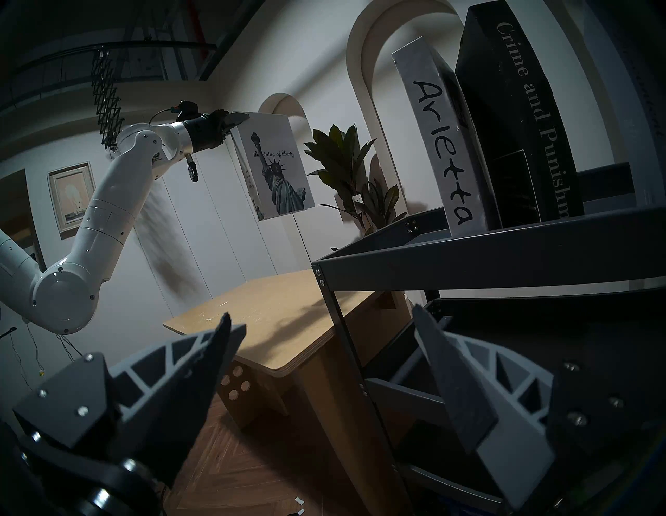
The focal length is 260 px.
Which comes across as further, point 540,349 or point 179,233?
point 179,233

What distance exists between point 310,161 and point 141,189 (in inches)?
82.67

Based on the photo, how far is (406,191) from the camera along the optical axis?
1878 mm

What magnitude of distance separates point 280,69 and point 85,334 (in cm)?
271.0

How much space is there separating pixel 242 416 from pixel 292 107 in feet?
8.299

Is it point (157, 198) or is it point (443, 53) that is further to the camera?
point (157, 198)

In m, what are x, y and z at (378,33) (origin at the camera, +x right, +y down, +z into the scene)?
(0.349, -1.598, 1.551)

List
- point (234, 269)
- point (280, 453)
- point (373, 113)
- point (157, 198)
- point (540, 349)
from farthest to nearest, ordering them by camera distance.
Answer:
point (234, 269)
point (157, 198)
point (373, 113)
point (280, 453)
point (540, 349)

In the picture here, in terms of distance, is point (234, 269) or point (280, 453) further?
point (234, 269)

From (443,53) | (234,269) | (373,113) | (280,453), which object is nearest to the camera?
(280,453)

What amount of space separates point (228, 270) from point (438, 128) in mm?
2630

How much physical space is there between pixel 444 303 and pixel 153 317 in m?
2.337

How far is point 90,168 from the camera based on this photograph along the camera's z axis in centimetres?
181.9

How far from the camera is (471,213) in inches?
10.15

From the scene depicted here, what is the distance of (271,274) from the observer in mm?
2952

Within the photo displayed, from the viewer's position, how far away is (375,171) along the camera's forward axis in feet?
5.776

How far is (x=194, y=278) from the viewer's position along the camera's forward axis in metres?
2.342

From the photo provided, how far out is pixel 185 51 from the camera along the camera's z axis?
3.182 meters

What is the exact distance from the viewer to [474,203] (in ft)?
0.829

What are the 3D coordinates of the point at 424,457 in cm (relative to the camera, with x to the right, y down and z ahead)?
(21.7, 45.3, 51.4)

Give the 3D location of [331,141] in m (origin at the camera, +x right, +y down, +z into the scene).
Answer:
(0.015, -0.748, 1.573)

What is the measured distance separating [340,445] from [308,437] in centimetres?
84.3

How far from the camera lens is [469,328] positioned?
1.957 feet
